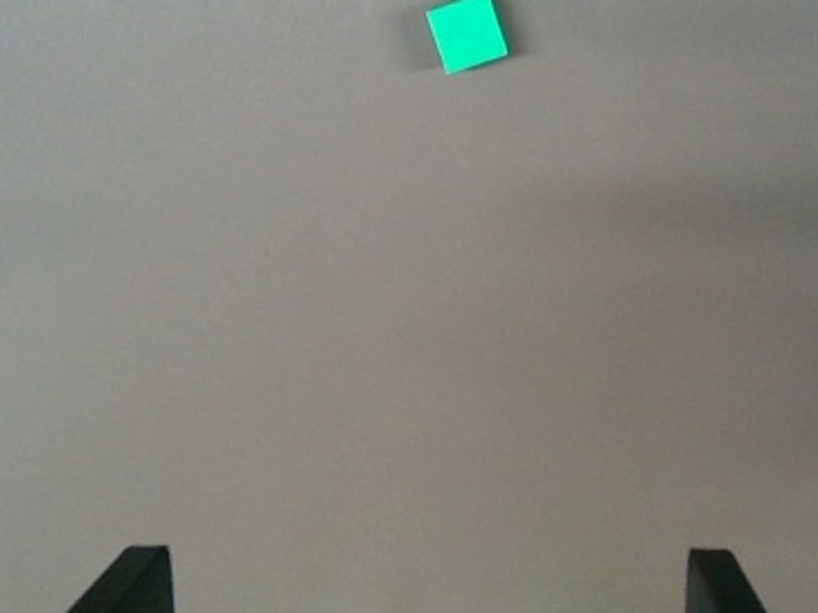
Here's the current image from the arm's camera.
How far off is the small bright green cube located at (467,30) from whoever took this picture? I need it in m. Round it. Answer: Around 0.46 metres.
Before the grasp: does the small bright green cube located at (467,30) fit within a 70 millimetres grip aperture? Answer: Yes.
